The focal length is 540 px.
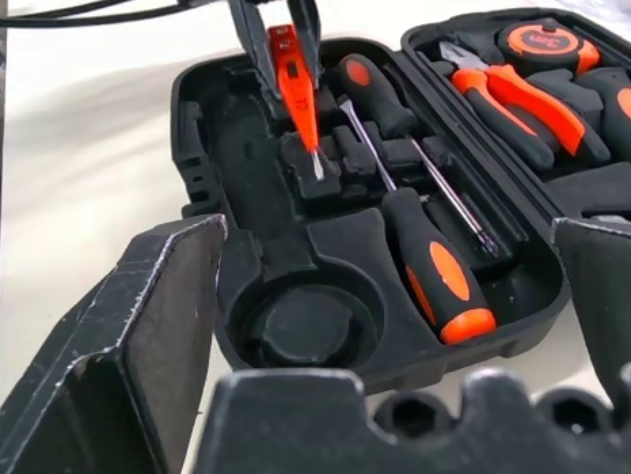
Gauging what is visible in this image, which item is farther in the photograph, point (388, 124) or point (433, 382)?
point (388, 124)

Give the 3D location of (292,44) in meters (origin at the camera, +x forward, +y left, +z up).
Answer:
(0.286, 0.012, 0.103)

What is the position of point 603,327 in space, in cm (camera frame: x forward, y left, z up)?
(8.1, -4.5, -1.4)

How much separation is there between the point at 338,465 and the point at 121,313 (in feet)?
0.107

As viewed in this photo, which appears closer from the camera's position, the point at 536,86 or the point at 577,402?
the point at 577,402

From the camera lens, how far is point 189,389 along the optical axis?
7.8 centimetres

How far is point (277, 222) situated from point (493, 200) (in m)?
0.104

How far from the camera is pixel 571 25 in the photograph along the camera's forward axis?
366 millimetres

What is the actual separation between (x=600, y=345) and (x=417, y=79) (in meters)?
0.260

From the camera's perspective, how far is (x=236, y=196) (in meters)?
0.280

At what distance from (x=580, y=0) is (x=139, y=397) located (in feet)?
1.689

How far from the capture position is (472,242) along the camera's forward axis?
9.39 inches

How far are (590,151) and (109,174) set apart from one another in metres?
0.264

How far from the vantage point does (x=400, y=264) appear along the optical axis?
233 millimetres

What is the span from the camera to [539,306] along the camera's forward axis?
8.23 inches

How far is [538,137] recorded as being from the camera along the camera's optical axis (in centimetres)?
26.1

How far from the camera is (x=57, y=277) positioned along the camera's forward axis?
0.853 feet

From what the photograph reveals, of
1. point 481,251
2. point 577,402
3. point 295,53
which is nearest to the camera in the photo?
point 577,402

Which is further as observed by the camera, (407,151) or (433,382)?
(407,151)

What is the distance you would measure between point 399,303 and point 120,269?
150 millimetres

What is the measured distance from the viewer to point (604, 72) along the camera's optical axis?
31.3 centimetres

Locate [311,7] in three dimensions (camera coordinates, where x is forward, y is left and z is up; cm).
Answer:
(27.8, 0.2, 12.0)

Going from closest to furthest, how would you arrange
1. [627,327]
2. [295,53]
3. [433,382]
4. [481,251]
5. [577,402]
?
[577,402] → [627,327] → [433,382] → [481,251] → [295,53]
